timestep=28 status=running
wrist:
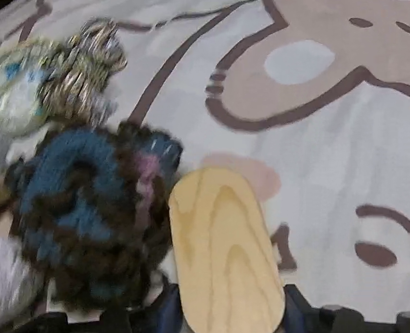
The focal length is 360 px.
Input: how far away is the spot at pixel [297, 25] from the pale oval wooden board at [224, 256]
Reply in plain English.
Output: Around 23.4 cm, point to point.
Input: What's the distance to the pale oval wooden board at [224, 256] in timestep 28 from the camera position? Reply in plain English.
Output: Its depth is about 12.9 cm.
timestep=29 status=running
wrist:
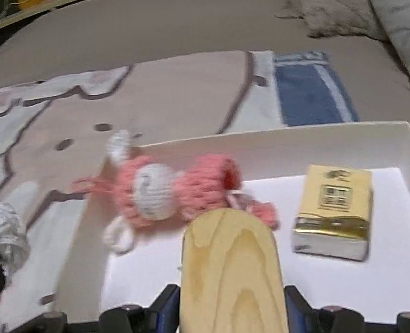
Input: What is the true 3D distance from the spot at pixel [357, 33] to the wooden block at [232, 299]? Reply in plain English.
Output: I get 56.9 cm.
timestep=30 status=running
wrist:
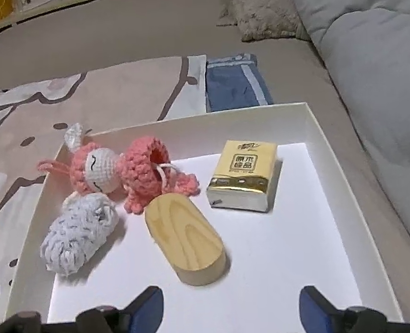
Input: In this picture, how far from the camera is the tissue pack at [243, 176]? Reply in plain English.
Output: I'd estimate 31.1 cm.
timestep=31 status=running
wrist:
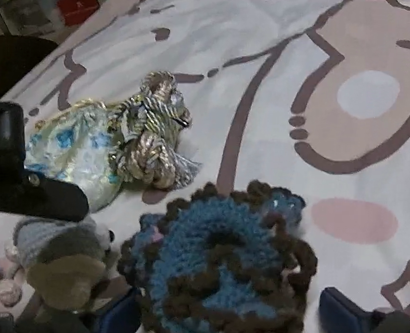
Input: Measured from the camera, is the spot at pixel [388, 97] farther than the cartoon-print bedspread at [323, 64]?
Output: no
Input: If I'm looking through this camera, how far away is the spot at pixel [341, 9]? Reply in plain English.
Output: About 34.8 cm.
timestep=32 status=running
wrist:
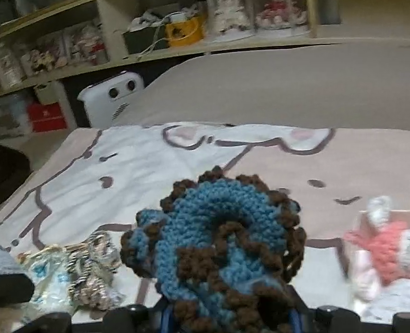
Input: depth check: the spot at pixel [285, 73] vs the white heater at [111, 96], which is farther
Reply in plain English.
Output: Probably the white heater at [111, 96].
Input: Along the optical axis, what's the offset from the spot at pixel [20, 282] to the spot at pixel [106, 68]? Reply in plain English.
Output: The spot at pixel [106, 68] is farther by 108.8 cm.
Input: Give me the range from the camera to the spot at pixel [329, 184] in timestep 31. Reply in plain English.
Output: I'd estimate 19.7 cm.
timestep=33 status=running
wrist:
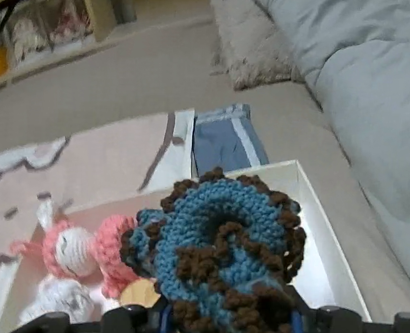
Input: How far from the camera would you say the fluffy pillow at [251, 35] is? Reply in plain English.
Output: It's about 62.3 cm away.
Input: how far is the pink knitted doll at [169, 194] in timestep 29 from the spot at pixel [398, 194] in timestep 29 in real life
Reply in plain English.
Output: 18.7 cm
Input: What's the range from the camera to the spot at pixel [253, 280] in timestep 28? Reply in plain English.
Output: 12.2 cm from the camera.
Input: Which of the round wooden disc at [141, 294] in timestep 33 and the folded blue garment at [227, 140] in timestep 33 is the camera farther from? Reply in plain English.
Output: The folded blue garment is the farther one.
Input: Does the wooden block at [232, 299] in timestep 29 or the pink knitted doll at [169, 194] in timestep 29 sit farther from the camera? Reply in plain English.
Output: The pink knitted doll is further.
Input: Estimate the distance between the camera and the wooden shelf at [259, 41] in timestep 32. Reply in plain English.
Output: I'd estimate 102.9 cm.
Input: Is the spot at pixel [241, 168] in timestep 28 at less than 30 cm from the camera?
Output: yes
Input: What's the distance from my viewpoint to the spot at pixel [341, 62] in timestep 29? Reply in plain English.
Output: It's roughly 48.2 cm from the lens.
